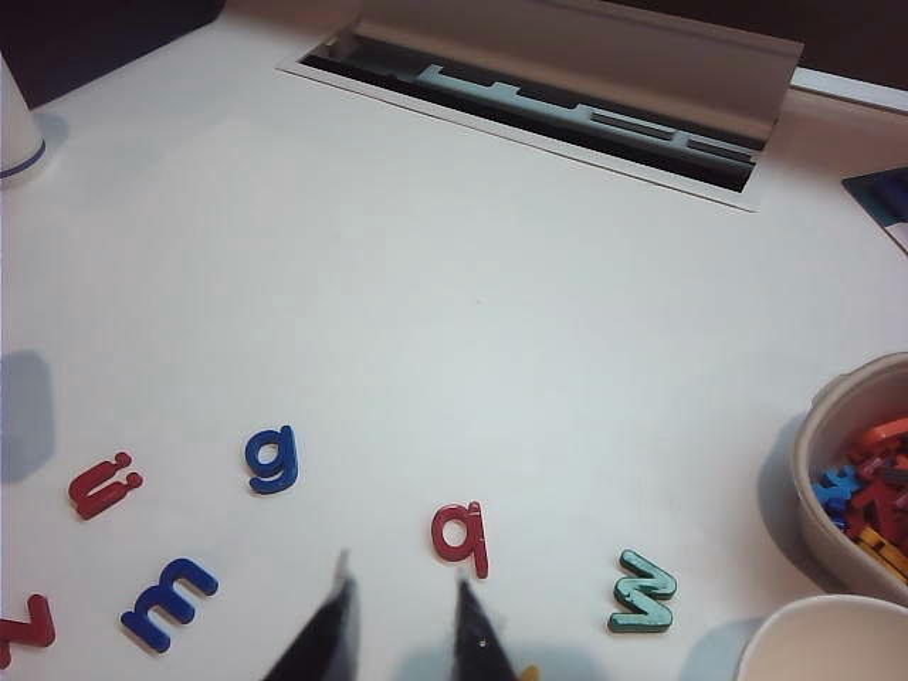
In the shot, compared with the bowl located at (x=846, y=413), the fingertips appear lower.
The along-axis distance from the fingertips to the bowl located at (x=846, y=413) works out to 6 inches.
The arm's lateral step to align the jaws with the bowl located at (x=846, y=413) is 7 inches right.
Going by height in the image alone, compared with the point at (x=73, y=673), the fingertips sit higher.
